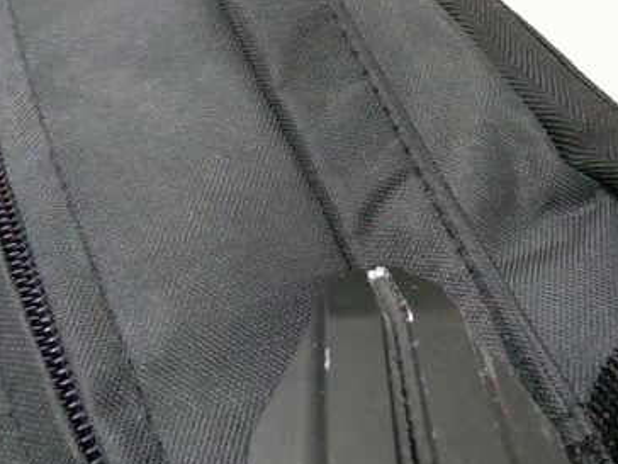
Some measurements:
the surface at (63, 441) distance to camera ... 9.2 cm
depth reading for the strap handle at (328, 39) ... 12.1 cm
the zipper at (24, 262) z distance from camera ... 11.0 cm
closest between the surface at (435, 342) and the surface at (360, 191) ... the surface at (435, 342)
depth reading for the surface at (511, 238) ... 9.9 cm
